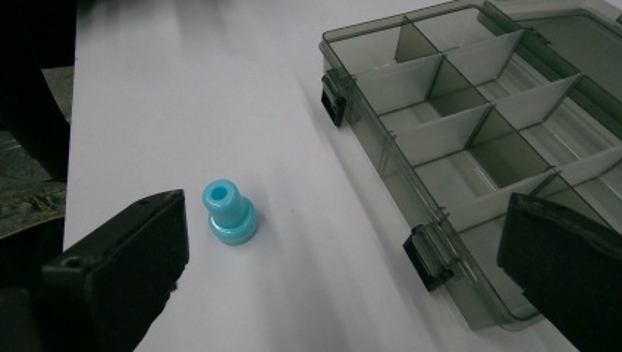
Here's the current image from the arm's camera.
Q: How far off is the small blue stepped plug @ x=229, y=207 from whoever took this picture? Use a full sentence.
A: From where the picture was taken, the small blue stepped plug @ x=229, y=207 is about 15.5 centimetres away.
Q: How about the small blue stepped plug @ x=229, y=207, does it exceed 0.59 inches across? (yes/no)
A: Yes.
